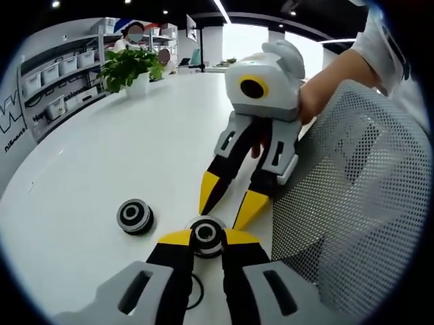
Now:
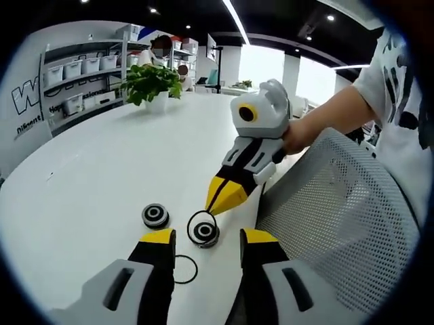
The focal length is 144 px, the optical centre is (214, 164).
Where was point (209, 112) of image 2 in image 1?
[194, 89]
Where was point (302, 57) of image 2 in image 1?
[286, 33]
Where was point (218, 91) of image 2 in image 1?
[203, 70]
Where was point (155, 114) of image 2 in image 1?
[137, 98]
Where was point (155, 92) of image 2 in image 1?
[134, 75]
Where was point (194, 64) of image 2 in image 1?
[176, 48]
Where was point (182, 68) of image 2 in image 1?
[163, 52]
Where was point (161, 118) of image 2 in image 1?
[142, 101]
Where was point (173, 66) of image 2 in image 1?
[154, 53]
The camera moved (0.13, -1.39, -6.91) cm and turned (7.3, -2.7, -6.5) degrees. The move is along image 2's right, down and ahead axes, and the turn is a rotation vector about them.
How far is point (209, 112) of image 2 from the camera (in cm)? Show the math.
Same point in image 1: (194, 89)
Lens distortion: too large to triangulate
Depth by eye ≈ 79.1 cm
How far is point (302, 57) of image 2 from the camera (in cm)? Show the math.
Same point in image 1: (286, 33)
Lens distortion: too large to triangulate
Depth by eye ≈ 343.5 cm
